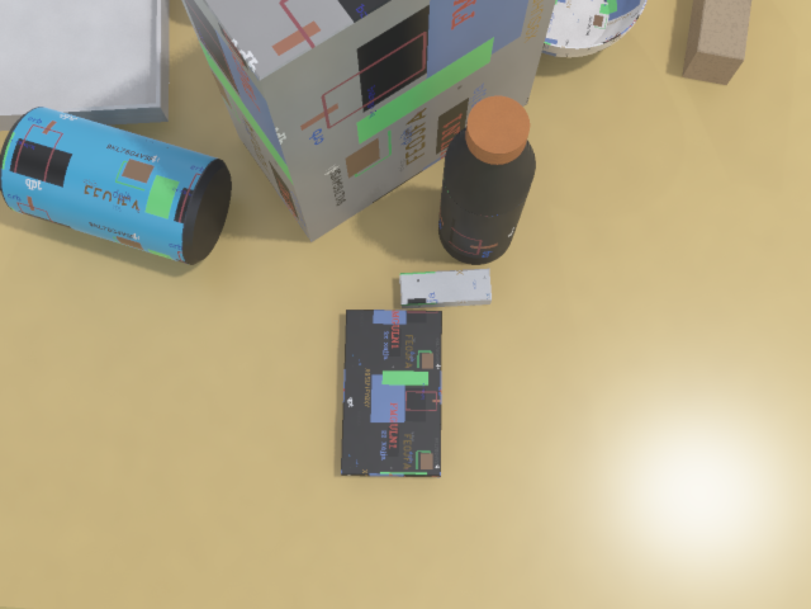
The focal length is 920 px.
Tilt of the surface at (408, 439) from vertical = 90 degrees
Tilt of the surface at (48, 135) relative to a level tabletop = 15 degrees
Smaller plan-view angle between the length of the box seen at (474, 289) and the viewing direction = 88 degrees
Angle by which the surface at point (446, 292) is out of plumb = 90 degrees
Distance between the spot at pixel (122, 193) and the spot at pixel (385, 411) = 19.7 cm
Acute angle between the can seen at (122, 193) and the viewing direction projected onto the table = 72 degrees
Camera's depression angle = 76 degrees
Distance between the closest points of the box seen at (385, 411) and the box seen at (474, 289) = 0.4 cm
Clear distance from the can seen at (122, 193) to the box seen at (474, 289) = 11.6 cm
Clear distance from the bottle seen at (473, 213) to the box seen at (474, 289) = 0.6 cm
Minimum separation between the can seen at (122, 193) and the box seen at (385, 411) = 9.2 cm
